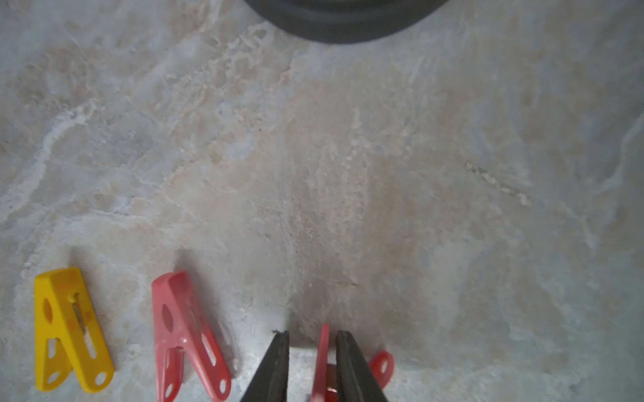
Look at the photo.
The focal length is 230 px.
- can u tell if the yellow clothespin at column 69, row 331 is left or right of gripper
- Left.
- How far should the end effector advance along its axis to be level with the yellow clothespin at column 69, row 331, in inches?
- 0.2 in.
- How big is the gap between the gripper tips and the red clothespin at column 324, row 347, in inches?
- 0.2 in.
